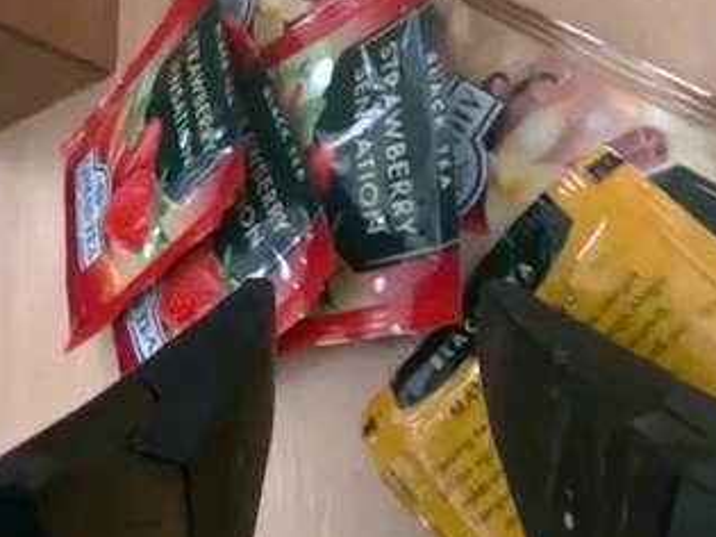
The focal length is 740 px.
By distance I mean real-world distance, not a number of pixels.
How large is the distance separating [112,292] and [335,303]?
6.2 cm

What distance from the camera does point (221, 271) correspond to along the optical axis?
0.489 feet

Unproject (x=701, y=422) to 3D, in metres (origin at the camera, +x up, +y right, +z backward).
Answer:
(-0.014, 0.031, -0.071)

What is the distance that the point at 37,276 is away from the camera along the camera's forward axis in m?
0.21

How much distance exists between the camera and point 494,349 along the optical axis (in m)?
0.10

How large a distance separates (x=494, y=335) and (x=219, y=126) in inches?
3.04

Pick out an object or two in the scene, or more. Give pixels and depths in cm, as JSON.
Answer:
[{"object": "yellow sachet", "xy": [671, 326], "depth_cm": 10.7}]

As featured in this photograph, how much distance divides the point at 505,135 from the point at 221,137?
2.27 inches

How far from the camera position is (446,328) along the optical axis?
12.7 centimetres

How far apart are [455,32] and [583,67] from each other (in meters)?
0.03

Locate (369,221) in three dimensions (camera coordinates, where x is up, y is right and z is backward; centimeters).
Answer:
(0.8, 0.2, -13.2)

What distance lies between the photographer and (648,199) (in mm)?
110

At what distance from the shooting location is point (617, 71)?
4.77 inches

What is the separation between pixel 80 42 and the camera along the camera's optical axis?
195 mm

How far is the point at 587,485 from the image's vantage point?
3.08 inches

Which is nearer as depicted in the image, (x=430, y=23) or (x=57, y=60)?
(x=430, y=23)

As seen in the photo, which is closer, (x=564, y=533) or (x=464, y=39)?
(x=564, y=533)

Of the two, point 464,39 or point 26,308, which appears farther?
point 26,308
